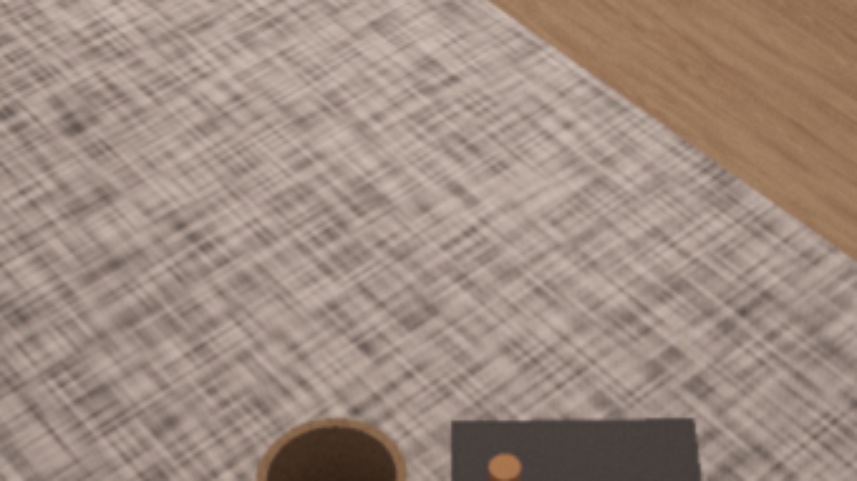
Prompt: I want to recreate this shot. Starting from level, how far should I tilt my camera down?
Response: 45°

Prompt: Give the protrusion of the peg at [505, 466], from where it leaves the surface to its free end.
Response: 0.03 metres

